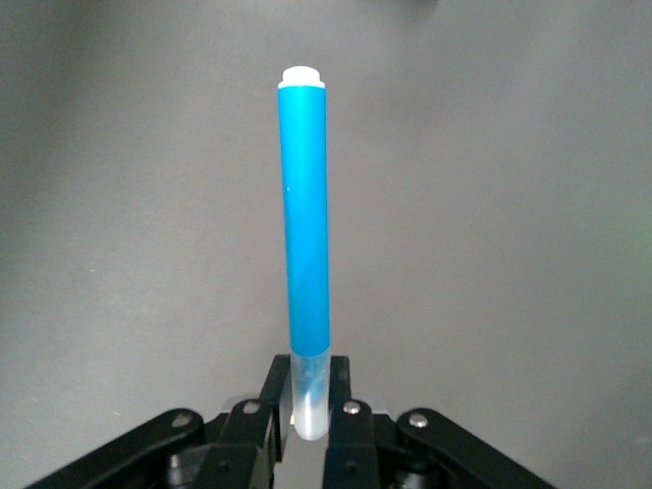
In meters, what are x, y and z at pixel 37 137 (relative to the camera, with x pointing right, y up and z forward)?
(-0.264, 0.099, 0.354)

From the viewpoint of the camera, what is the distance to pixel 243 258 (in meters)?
0.41

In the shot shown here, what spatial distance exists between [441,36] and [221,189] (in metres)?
0.27

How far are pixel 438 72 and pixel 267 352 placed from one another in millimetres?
350

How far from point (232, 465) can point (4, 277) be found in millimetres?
412

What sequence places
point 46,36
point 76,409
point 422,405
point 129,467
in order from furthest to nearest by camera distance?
point 422,405
point 76,409
point 46,36
point 129,467

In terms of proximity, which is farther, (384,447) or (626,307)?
(626,307)

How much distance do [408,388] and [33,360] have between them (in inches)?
16.28

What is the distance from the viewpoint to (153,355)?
42.0 centimetres

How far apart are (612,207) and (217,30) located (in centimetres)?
48.4

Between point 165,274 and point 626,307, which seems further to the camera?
point 626,307

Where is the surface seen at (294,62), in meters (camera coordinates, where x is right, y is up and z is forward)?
(-0.032, 0.176, 0.376)

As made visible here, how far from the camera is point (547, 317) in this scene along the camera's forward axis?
494 mm

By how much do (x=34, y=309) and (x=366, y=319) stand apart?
0.34 metres

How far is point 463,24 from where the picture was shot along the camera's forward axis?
0.39 meters

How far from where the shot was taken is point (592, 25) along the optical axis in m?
0.42

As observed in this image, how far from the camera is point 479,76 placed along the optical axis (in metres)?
0.41

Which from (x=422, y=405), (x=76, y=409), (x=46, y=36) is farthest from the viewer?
(x=422, y=405)

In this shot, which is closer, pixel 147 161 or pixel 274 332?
pixel 147 161

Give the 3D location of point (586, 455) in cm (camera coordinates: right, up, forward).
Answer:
(37.1, -30.2, 56.2)

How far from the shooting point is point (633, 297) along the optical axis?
51.0 centimetres

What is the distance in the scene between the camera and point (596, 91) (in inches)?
17.08

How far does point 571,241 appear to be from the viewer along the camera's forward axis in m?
0.47
